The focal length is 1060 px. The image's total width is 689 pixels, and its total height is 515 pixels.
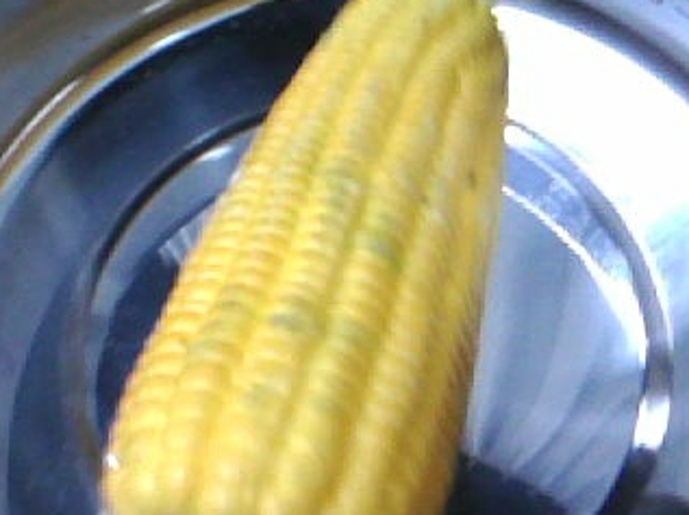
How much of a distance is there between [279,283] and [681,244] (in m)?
0.106

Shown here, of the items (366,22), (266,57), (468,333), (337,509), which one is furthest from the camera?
(266,57)

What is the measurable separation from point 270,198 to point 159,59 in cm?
8.5

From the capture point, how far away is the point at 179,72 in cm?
25.2

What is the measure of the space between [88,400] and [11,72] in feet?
0.242

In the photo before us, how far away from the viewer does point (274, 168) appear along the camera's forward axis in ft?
0.606

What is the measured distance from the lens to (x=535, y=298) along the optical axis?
0.241 m

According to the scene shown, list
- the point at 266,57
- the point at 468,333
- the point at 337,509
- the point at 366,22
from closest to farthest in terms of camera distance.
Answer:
the point at 337,509, the point at 468,333, the point at 366,22, the point at 266,57

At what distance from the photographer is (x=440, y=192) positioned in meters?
0.187

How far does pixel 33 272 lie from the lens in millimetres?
234

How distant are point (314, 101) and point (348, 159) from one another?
0.057 ft

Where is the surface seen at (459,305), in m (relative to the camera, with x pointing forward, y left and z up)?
(0.179, -0.019, -0.008)

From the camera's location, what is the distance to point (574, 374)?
0.233 metres

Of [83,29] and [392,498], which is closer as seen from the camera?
[392,498]

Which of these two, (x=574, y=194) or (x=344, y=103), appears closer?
(x=344, y=103)

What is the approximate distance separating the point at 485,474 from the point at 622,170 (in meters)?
0.075

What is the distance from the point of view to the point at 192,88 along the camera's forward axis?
252 millimetres

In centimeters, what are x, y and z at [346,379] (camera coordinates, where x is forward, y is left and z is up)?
(16.0, 0.0, -1.8)

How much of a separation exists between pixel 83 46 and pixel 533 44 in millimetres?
103

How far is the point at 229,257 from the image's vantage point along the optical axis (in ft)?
0.572

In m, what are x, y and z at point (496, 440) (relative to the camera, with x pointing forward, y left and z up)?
(0.227, -0.032, -0.039)

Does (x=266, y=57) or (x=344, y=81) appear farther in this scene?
(x=266, y=57)

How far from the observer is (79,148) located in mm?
243
